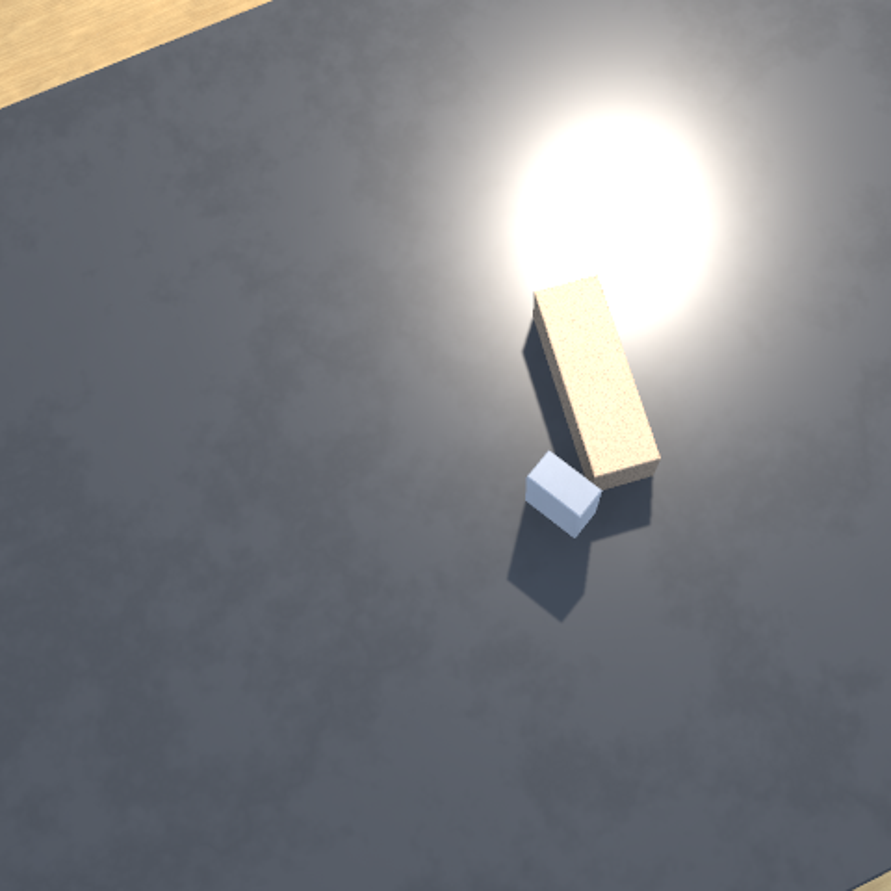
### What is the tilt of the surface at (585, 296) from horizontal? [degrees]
0

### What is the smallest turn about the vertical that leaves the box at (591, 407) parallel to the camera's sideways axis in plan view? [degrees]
74

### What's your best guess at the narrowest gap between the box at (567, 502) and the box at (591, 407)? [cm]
0.8

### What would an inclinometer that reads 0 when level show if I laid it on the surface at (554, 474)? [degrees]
0

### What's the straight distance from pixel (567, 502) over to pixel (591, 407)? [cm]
6.8

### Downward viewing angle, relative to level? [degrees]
74

